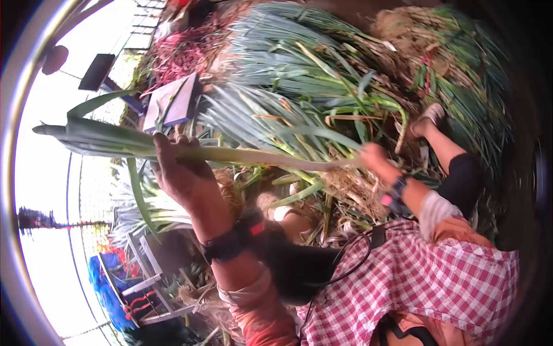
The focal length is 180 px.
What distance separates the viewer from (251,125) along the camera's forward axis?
677 millimetres

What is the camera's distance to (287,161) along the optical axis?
30.5 cm

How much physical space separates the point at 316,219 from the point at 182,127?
0.800 m

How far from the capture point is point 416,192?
28.4 cm

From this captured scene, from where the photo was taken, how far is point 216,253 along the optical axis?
0.668 feet

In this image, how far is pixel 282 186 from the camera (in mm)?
713

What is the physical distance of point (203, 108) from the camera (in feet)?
3.007

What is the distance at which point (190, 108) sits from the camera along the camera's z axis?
0.790m

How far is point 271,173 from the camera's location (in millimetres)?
699

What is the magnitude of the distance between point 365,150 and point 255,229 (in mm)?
379

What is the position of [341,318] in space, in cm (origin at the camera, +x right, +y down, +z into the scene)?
(8.8, 18.9, 17.6)

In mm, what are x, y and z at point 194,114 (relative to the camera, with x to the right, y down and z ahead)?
(-417, -335, 791)

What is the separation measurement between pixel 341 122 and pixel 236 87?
19.02 inches

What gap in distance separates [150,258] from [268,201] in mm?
531

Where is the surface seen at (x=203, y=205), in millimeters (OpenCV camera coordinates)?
(-85, 30, 193)

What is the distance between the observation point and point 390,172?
0.362 meters

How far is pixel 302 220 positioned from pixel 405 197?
0.366 metres
